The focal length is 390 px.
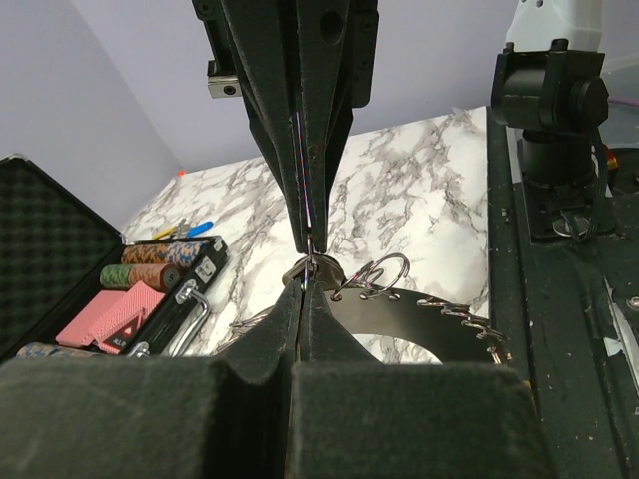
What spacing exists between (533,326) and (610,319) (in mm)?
53

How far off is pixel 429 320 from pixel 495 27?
0.608 metres

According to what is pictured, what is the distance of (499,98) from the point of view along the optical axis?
1.224 ft

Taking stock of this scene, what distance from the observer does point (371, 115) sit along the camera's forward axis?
0.748 metres

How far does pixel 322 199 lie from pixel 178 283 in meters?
0.386

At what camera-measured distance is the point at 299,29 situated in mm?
127

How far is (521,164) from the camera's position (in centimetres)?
47.7

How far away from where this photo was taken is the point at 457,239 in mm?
423

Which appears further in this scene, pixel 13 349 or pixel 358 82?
pixel 13 349

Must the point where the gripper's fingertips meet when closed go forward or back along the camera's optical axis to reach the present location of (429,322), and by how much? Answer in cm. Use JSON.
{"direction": "forward", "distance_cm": 2.0}

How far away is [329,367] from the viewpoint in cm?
3.4

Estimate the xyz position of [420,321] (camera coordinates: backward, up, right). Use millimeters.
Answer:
(-170, -34, 43)

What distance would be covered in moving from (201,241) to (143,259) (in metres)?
0.110

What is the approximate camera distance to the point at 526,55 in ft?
1.134

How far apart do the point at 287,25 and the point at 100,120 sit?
829 mm

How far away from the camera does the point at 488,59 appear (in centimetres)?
63.0

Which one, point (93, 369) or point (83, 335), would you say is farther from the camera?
point (83, 335)

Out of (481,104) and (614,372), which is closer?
(614,372)

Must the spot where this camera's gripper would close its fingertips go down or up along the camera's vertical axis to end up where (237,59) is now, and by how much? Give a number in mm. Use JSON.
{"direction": "up", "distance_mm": 90}

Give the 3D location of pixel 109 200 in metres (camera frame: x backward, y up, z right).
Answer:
(-0.811, 0.092, -0.444)

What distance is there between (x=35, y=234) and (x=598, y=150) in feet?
2.378

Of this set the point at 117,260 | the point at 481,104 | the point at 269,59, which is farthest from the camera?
the point at 481,104

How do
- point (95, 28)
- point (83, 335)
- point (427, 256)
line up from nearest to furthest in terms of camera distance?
1. point (427, 256)
2. point (83, 335)
3. point (95, 28)

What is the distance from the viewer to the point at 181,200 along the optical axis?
81.8cm

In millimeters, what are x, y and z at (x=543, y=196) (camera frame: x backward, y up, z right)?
(-409, 51, 234)

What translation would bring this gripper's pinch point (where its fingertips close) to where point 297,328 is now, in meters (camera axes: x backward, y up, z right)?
(0.050, -0.003, 0.000)

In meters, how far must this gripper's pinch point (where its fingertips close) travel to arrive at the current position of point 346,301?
0.026
